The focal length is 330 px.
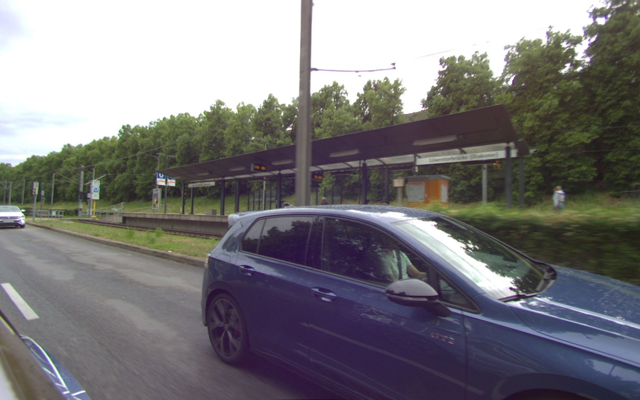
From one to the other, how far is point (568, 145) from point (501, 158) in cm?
2111

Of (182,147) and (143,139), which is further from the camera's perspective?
(143,139)

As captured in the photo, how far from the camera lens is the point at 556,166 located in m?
28.3

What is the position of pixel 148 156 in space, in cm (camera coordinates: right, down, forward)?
(-3589, -896, 7157)

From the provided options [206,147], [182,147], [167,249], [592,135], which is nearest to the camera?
[167,249]

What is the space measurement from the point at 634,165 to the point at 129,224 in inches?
1652

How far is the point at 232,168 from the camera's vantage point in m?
20.7

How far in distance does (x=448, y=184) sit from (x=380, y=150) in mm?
3474

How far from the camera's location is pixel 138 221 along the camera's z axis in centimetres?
2899

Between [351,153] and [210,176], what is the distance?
452 inches

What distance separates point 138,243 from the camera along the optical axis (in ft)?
38.7

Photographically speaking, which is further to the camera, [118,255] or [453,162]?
[453,162]

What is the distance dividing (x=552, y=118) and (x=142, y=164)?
71.4 meters

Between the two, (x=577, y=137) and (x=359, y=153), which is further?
(x=577, y=137)

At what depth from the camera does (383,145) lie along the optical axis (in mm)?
13703

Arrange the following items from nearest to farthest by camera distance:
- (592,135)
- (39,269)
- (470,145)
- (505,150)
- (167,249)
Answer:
(39,269) < (167,249) < (470,145) < (505,150) < (592,135)

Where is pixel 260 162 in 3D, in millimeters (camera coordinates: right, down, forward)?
(-3070, -1970, 18620)

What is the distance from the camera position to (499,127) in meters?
10.8

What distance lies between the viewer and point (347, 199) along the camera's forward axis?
41267mm

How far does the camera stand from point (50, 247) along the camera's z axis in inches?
483

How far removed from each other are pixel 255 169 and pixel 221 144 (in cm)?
4344

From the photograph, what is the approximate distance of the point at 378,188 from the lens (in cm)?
3985

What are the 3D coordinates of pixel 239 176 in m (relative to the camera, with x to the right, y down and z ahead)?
(-5.01, -1.47, 22.03)
